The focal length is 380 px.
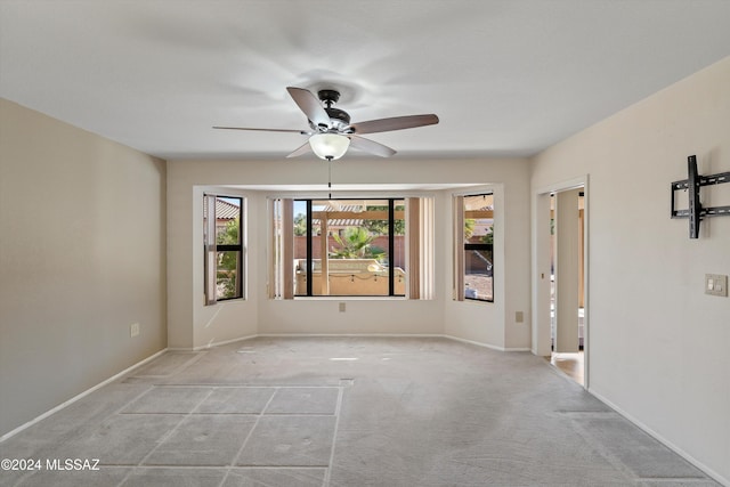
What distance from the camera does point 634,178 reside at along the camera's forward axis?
2816mm

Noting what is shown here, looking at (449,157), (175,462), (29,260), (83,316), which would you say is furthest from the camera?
(449,157)

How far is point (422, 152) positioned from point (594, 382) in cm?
280

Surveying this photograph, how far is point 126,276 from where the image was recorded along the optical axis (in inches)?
156

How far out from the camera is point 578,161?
11.7 ft

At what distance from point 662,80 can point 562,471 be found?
8.06 feet

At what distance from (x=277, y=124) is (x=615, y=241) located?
2.93 m

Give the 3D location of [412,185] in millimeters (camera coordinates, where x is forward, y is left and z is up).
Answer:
(4812, -598, 735)

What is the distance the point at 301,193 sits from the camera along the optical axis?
5391 mm

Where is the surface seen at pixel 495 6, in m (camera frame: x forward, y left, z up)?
(1.59, -0.54, 0.99)

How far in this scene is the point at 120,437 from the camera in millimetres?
2629

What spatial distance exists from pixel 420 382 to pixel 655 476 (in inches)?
71.8

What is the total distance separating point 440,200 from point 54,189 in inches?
166

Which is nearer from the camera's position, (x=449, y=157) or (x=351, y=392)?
(x=351, y=392)

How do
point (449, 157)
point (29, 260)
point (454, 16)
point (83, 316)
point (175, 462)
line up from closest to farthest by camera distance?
point (454, 16) → point (175, 462) → point (29, 260) → point (83, 316) → point (449, 157)

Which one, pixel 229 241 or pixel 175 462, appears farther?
pixel 229 241

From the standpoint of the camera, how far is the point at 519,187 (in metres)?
4.66

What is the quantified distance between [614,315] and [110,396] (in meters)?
4.31

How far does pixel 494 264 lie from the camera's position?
4.84 meters

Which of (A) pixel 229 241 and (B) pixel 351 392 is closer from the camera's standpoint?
(B) pixel 351 392

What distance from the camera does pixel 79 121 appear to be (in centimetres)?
313

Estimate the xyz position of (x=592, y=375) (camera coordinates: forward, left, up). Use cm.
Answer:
(334, -200, -116)

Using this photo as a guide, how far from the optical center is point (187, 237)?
471 cm
